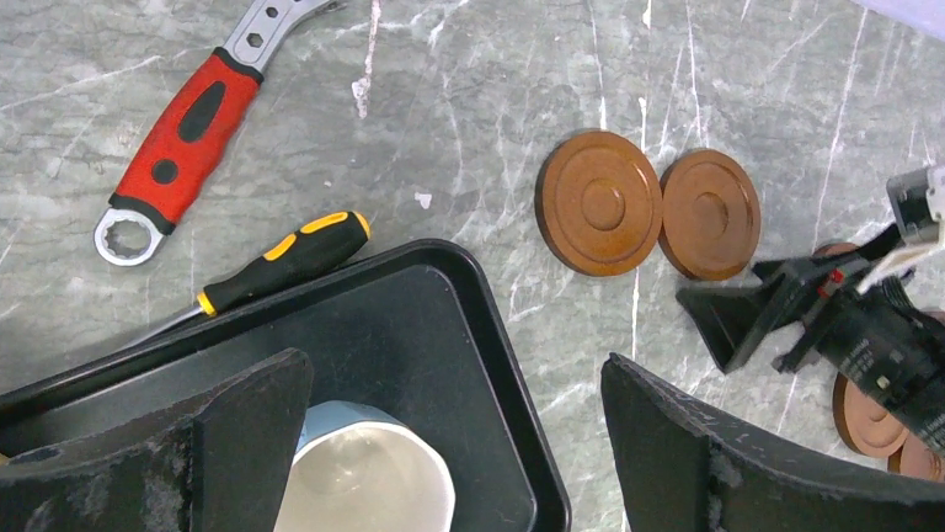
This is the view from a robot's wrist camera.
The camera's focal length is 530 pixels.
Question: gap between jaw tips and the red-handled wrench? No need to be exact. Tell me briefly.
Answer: Distance from the fingertips to the red-handled wrench: 24 centimetres.

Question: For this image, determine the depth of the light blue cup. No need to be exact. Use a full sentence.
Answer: The distance between the lens and the light blue cup is 30 centimetres.

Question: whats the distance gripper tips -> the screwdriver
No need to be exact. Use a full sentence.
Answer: The screwdriver sits 19 centimetres from the gripper's fingertips.

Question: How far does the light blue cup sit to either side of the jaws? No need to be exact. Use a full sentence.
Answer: I need to move sideways to line up with the light blue cup, and the move is 6 centimetres to the left.

